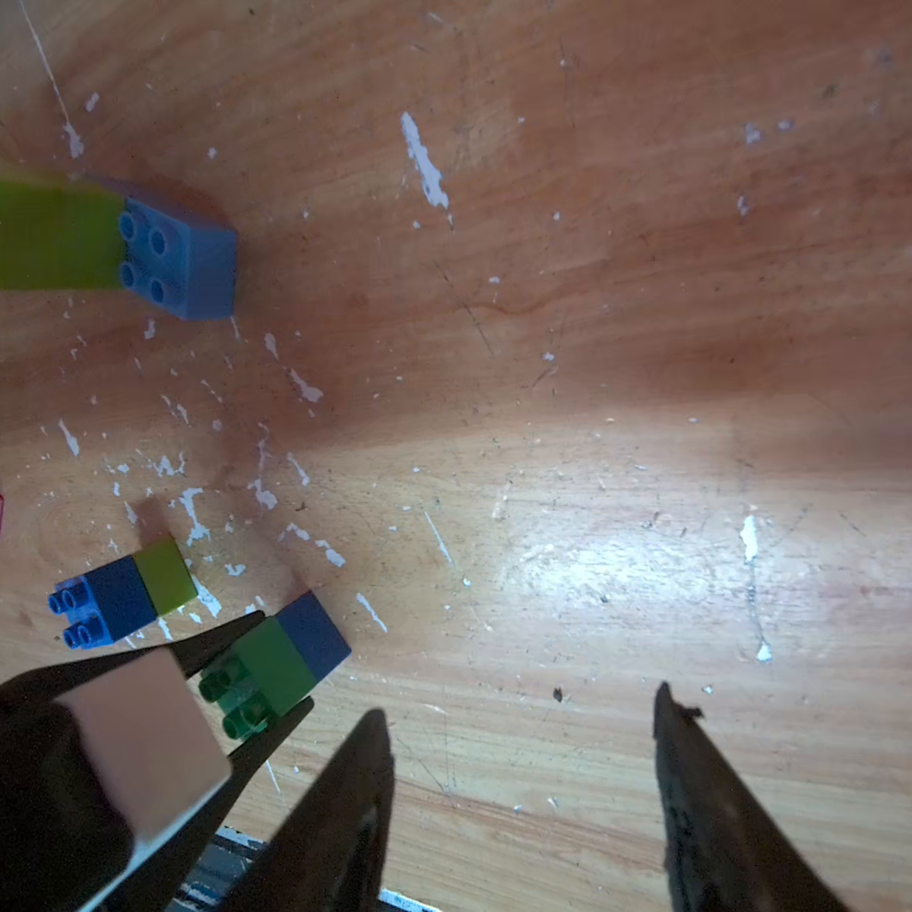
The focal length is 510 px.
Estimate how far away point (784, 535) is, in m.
0.159
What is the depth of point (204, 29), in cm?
21.3
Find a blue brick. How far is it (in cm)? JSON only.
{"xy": [106, 606], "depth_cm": 24.5}
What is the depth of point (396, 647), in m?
0.238
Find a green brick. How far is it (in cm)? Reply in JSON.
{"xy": [162, 565], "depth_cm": 27.2}
